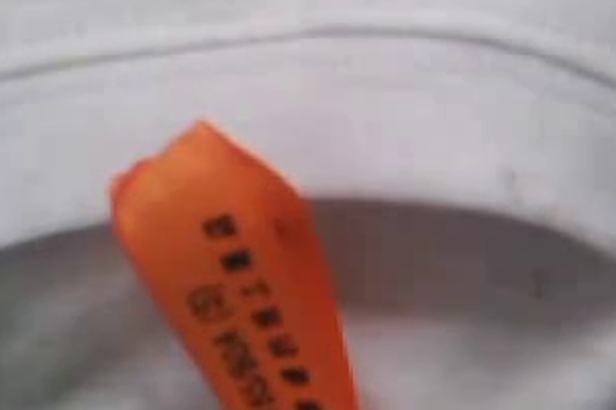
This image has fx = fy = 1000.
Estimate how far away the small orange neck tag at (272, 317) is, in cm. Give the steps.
Real span: about 1.7 cm
Endpoints: (198, 364), (331, 281)
Apparent span = sqrt((331 - 198)^2 + (364 - 281)^2) = 157 px
Distance = focal length * real span / apparent span = 1000 * 1.7 / 157 = 10.8 cm
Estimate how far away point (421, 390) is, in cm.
11.7
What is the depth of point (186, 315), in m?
0.108
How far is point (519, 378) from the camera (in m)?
0.117
